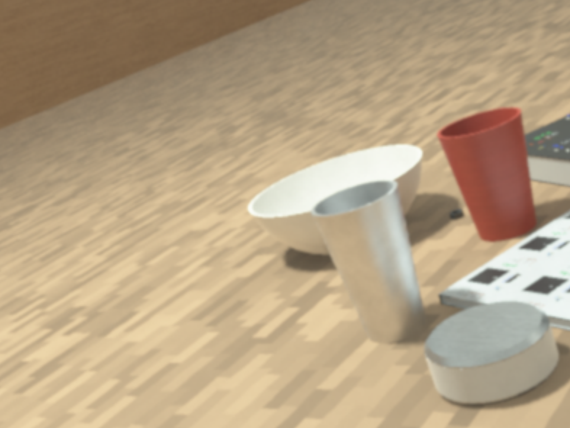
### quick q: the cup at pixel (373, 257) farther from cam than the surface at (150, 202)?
no

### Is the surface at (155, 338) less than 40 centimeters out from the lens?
no

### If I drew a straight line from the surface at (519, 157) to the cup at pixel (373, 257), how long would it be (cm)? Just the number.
20.9

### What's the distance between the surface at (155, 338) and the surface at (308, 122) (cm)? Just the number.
92.1

